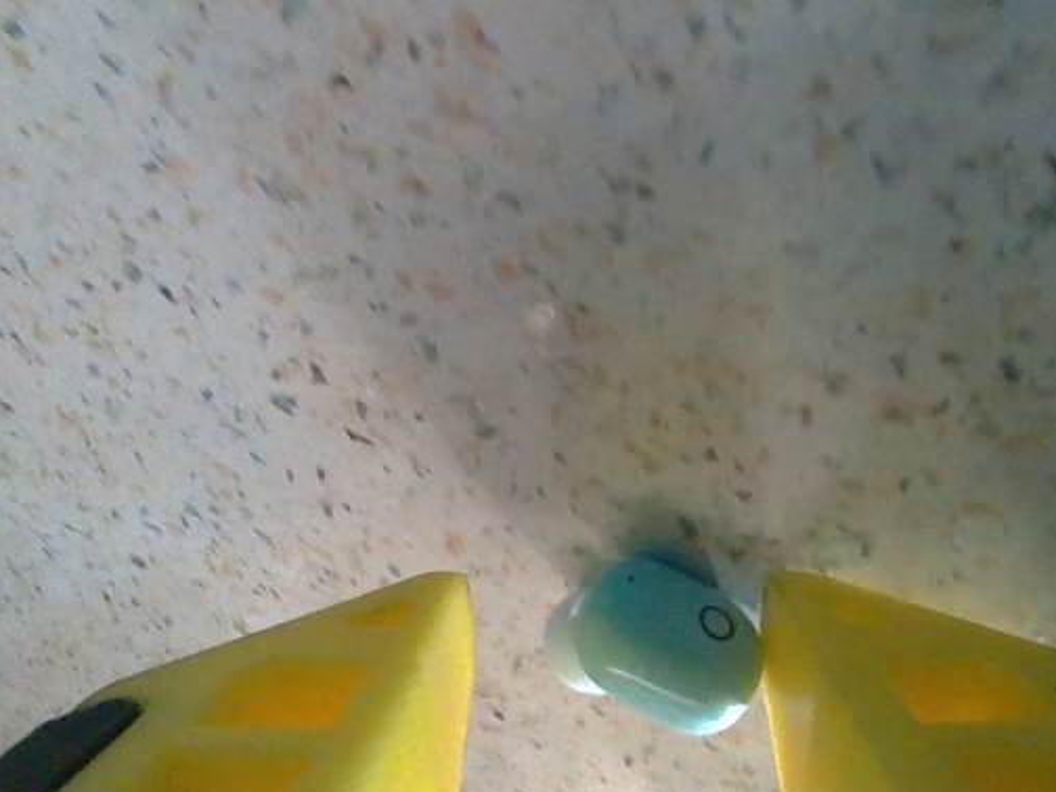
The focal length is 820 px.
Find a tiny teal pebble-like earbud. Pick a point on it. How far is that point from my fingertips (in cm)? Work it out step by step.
Where the fingertips would meet: pixel (616, 614), depth ≈ 9.3 cm
Tiny teal pebble-like earbud: pixel (654, 638), depth ≈ 8.8 cm
Ahead = object depth - fingertip depth = 8.8 - 9.3 = -0.5 cm
Right of the fingertips ≈ 0.4 cm
Down from the fingertips ≈ 0.0 cm
Distance = sqrt(ahead^2 + right^2 + down^2) = sqrt((-0.5)^2 + 0.4^2 + 0.0^2) = 0.6 cm
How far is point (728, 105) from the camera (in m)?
0.067
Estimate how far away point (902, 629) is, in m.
0.074
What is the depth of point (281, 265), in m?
0.097
